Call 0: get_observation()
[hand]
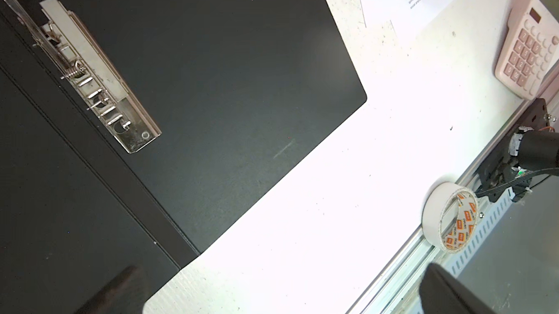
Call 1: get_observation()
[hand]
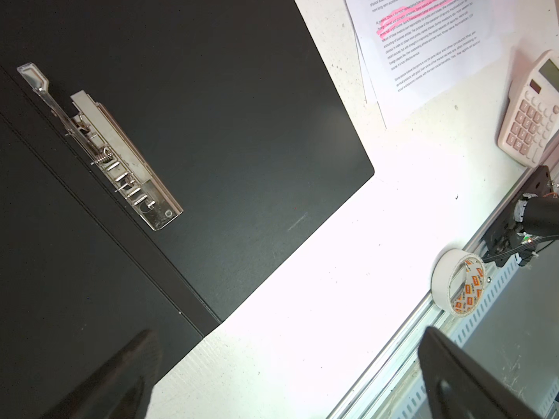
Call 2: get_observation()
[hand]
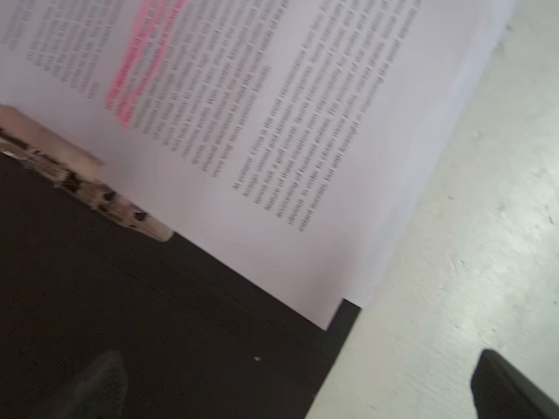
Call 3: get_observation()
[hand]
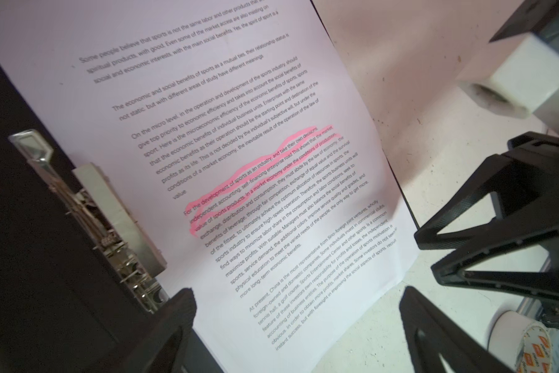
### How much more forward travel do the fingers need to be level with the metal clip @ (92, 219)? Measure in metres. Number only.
0.046

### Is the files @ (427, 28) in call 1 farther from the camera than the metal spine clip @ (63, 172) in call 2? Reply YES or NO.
YES

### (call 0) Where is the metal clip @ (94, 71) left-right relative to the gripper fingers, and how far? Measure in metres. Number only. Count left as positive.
+0.120

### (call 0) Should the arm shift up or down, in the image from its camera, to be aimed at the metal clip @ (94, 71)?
up

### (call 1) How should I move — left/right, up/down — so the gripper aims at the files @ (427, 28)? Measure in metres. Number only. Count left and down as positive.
[-0.190, -0.119]

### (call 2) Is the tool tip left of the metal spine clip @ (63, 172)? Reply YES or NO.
NO

